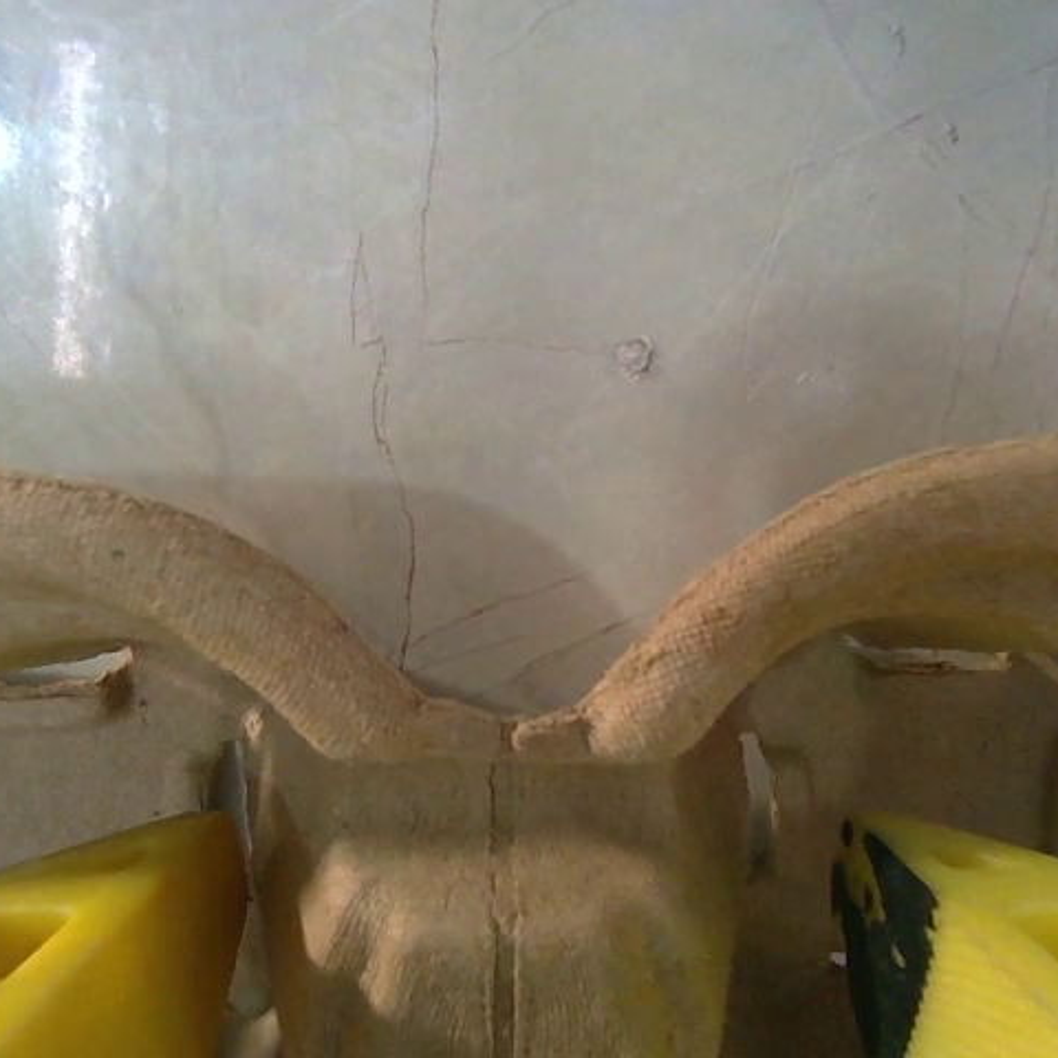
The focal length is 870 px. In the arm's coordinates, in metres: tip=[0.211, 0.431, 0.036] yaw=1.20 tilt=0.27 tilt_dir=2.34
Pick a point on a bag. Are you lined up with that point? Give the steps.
Bag: at (488, 882)
Spot straight below the gripper: (539, 858)
Error right in the picture ≈ -0.006 m
Error up in the picture ≈ 0.012 m (measured in the arm's xy plane; from this camera angle, the point appears below the landing spot)
Picture right, in the arm's axes = (cos(yaw), sin(yaw)) = (cos(1.20), sin(1.20)) = (0.362, 0.932)
Picture up, in the arm's axes = (-sin(yaw), cos(yaw)) = (-0.932, 0.362)
Move = error right × picture right + error up × picture up = -0.006 × (0.362, 0.932) + 0.012 × (-0.932, 0.362) = (-0.013, -0.001) m
Target = tip + move = (0.211, 0.431) + (-0.013, -0.001) = (0.198, 0.430) m
Length of the move = √((-0.013)² + (-0.001)²) = 0.013 m
Lined up (within 0.02 m)? 0.013 < 0.02, so yes
